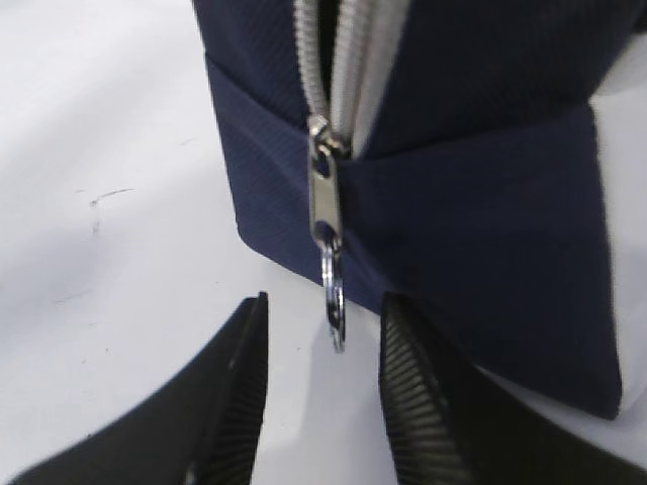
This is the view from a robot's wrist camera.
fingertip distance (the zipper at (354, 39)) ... 7.0 cm
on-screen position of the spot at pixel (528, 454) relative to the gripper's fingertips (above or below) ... below
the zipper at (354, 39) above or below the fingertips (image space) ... above
